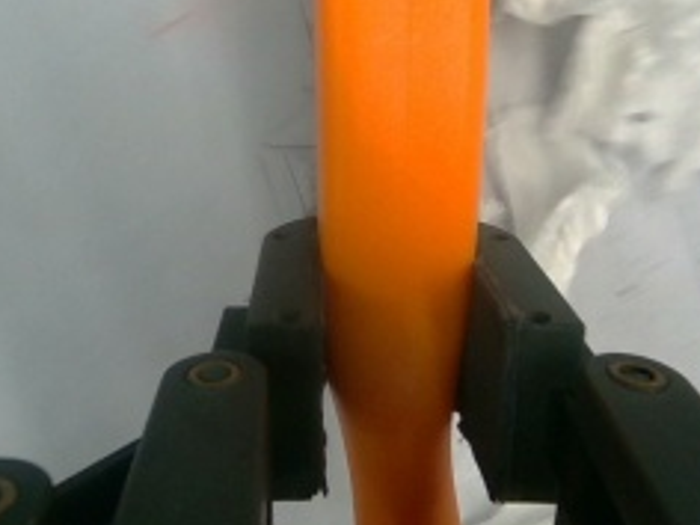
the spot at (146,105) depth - 15.2 cm.
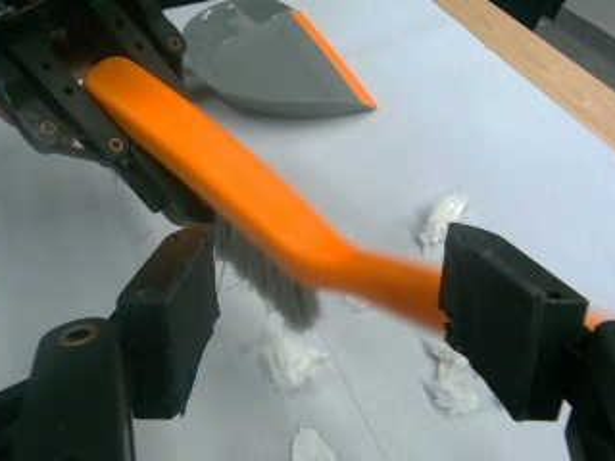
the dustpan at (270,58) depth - 41.0 cm.
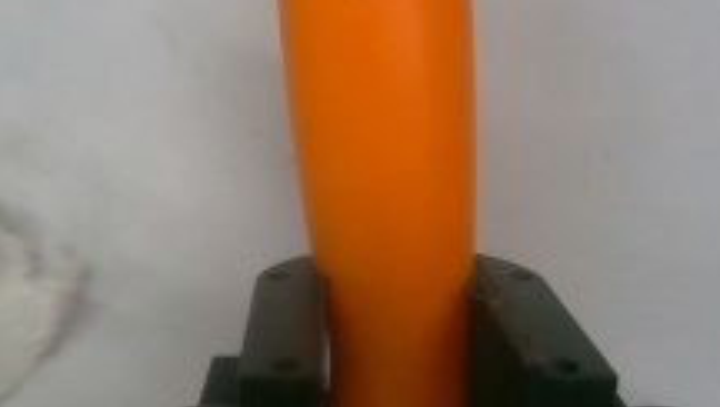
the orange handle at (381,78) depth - 8.4 cm.
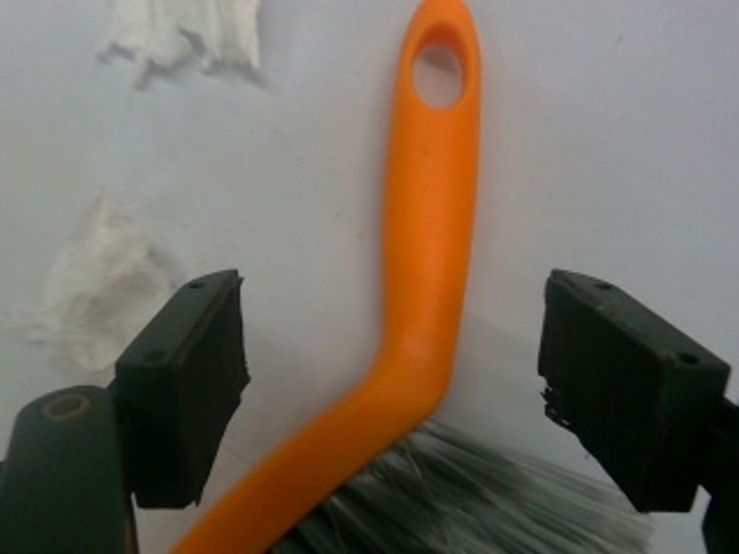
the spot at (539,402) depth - 13.7 cm.
